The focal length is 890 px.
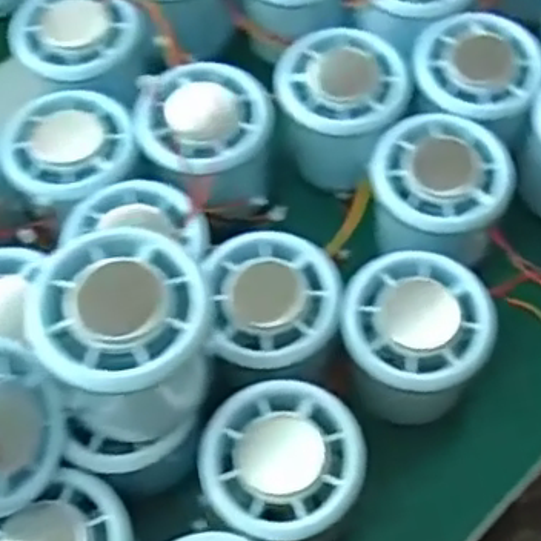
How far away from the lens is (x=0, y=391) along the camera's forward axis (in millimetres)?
302

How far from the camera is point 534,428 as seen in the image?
0.384 metres

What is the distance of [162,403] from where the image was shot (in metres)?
0.311

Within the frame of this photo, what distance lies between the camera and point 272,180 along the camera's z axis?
0.439m

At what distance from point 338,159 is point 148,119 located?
91mm

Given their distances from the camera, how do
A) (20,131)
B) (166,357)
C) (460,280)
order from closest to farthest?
1. (166,357)
2. (460,280)
3. (20,131)

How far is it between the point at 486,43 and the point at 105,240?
206mm

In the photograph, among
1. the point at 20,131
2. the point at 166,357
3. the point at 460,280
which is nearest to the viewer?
the point at 166,357

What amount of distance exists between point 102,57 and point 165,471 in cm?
18.9

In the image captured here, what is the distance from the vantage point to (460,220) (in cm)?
36.6

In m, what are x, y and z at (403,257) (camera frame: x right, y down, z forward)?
(0.053, -0.005, 0.354)

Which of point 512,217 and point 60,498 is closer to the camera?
point 60,498

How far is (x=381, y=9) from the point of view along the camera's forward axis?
41.2cm

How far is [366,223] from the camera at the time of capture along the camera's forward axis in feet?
1.360

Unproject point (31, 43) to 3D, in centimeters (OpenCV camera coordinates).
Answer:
(-11.0, -10.5, 41.5)

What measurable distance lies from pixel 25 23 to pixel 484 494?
29.9cm

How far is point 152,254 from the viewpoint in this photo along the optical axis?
0.297 meters

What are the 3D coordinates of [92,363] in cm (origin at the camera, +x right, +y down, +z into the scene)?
(-5.4, 2.8, 27.6)

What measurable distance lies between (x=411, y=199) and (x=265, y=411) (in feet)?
0.356

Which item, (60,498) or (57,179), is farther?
(57,179)

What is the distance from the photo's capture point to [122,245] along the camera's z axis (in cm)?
29.9

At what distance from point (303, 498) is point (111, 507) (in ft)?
0.223

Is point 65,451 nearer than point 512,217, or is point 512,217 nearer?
point 65,451
